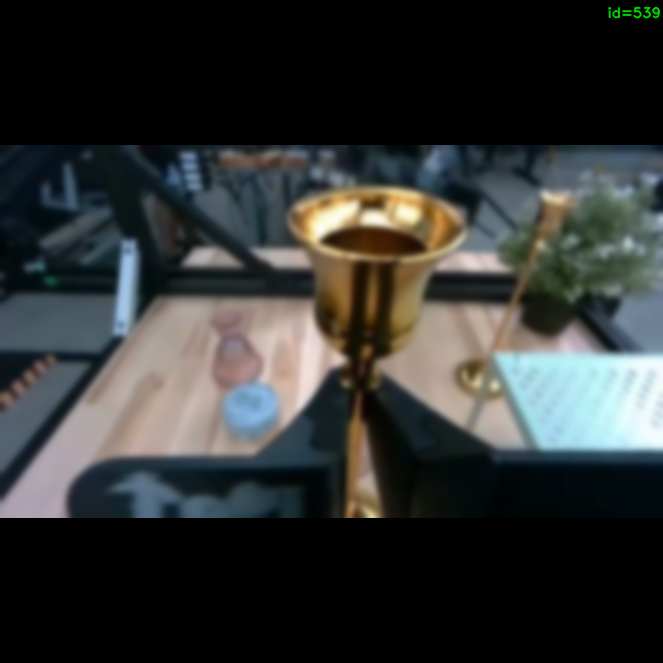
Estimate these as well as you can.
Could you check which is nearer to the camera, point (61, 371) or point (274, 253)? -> point (274, 253)
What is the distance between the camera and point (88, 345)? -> 1.766 metres
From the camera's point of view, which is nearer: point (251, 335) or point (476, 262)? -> point (251, 335)
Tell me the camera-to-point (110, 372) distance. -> 0.455 metres
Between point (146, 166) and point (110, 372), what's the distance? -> 0.291 metres
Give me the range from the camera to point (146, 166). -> 0.469 metres
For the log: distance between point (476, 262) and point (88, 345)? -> 1.921 metres
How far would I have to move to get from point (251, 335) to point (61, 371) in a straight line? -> 1.595 metres
